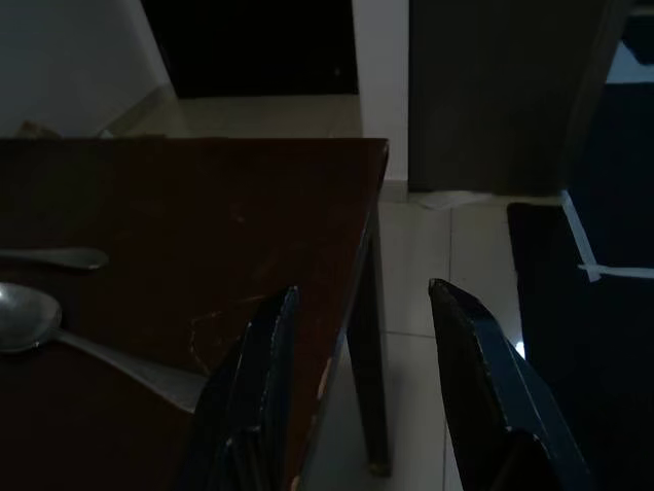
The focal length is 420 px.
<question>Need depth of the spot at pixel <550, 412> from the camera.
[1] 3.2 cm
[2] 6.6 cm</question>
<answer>[2] 6.6 cm</answer>
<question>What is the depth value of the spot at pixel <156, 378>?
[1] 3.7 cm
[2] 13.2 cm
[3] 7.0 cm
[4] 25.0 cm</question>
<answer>[4] 25.0 cm</answer>
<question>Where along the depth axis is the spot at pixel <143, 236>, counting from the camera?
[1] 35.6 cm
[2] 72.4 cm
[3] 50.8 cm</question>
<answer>[1] 35.6 cm</answer>
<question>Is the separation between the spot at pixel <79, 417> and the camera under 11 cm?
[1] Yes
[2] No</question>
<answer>[2] No</answer>
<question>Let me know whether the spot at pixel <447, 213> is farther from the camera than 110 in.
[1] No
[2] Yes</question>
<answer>[1] No</answer>
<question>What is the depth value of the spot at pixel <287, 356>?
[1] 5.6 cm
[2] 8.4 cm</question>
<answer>[2] 8.4 cm</answer>
